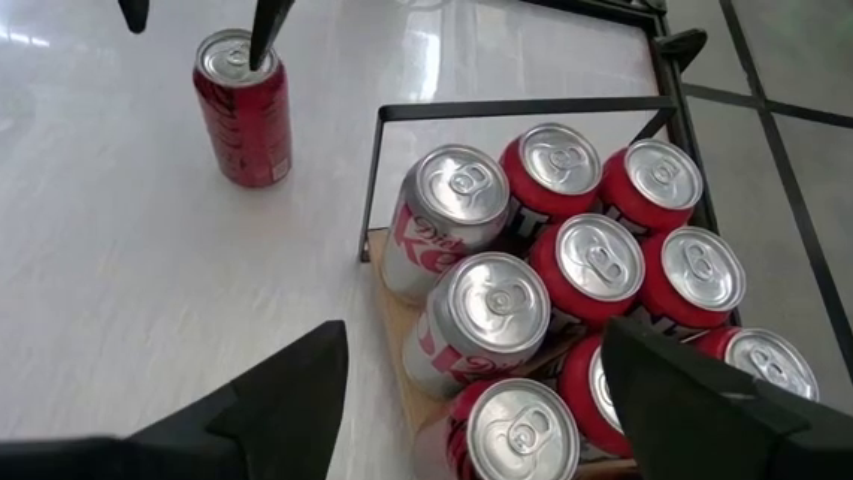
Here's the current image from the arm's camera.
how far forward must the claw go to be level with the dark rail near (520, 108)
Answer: Approximately 21.4 centimetres
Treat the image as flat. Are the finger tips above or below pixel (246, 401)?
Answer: Above
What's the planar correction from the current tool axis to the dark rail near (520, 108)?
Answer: Right by 4.4 centimetres; up by 4.4 centimetres
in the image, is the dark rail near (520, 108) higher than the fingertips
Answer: Yes
